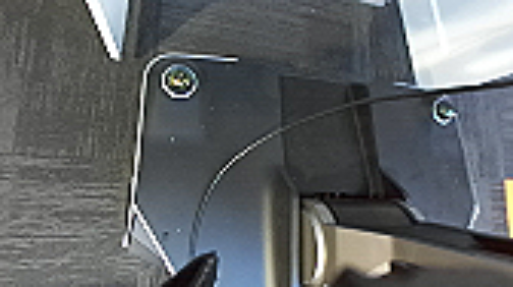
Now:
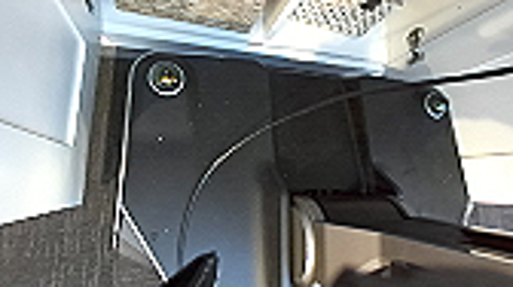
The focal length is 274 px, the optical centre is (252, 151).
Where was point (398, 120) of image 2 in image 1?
[406, 126]
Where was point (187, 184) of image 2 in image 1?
[199, 185]
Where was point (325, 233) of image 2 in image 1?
[336, 236]
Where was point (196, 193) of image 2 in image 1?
[209, 193]
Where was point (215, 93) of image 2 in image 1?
[226, 96]
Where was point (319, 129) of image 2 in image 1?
[327, 134]
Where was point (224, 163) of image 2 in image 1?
[235, 165]
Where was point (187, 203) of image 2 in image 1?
[199, 203]
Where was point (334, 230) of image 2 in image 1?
[345, 233]
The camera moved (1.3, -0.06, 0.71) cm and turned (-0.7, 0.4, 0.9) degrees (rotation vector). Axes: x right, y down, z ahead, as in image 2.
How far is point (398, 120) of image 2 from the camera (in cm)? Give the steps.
Same point in image 1: (406, 126)
Lens distortion: small
With the camera's turn undone = (406, 126) rotated by (0.7, -0.4, -0.9) degrees = (403, 120)
Parallax in x = 403 − 398 = 5 px, too small to triangulate
Estimated depth ≈ 53.9 cm
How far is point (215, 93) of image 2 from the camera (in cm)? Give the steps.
Same point in image 1: (226, 96)
Lens distortion: small
With the camera's turn undone = (226, 96) rotated by (0.7, -0.4, -0.9) degrees = (223, 93)
Parallax in x = 223 − 215 = 8 px, too small to triangulate
Estimated depth ≈ 43.9 cm
